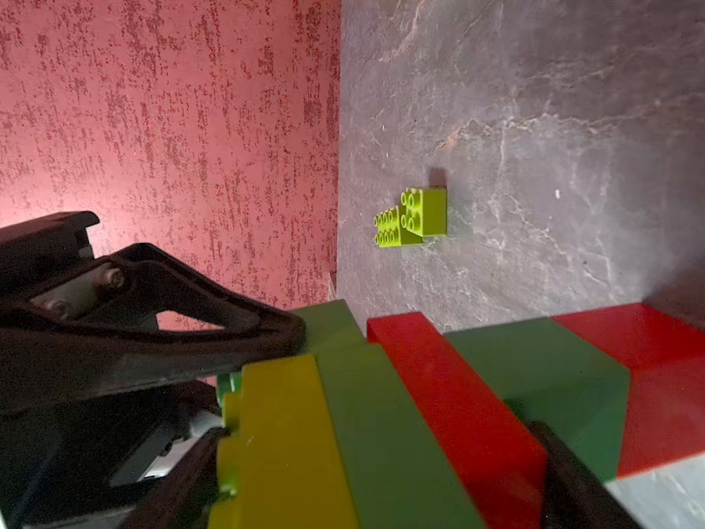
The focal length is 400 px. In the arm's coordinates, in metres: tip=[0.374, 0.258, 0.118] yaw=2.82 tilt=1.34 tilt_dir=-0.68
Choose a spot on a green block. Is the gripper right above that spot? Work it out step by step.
Green block: at (425, 430)
Where the gripper would land: (698, 398)
Gap right in the picture ~ 0.016 m (as if seen from straight overhead; perspective puts the point's pixel left of the landing spot)
Gap up in the picture ~ 0.015 m (as if seen from straight overhead; perspective puts the point's pixel below the landing spot)
Picture right, in the arm's axes = (cos(yaw), sin(yaw)) = (cos(2.82), sin(2.82)) = (-0.949, 0.316)
Picture up, in the arm's axes = (-sin(yaw), cos(yaw)) = (-0.316, -0.949)
Move = gap right * picture right + gap up * picture up = 0.016 * (-0.949, 0.316) + 0.015 * (-0.316, -0.949) = (-0.020, -0.009) m
New position = tip + move = (0.374, 0.258) + (-0.020, -0.009) = (0.354, 0.249) m
Length of the move = sqrt((-0.020)**2 + (-0.009)**2) = 0.022 m
Lined up (within 0.02 m)? 0.022 >= 0.02, so no
